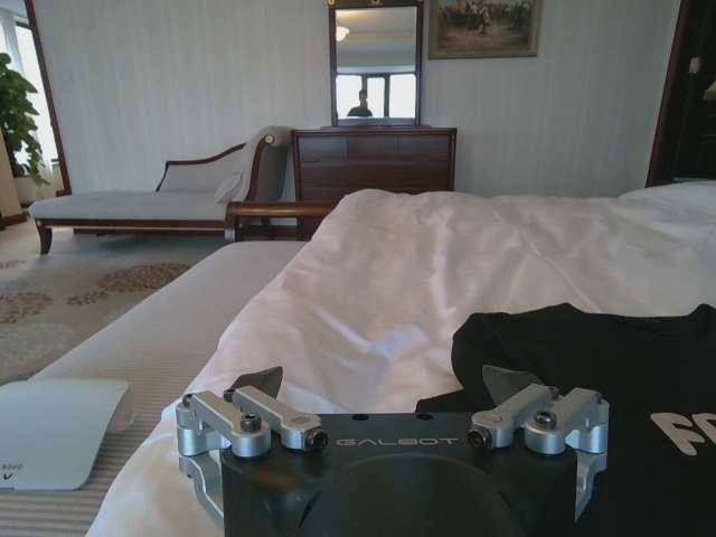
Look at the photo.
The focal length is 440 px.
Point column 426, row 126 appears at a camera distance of 3.23 meters.
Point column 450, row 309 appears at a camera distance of 0.61 meters.
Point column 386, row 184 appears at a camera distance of 3.17 meters.
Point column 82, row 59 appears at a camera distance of 3.55 meters.
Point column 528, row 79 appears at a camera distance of 3.34 meters.
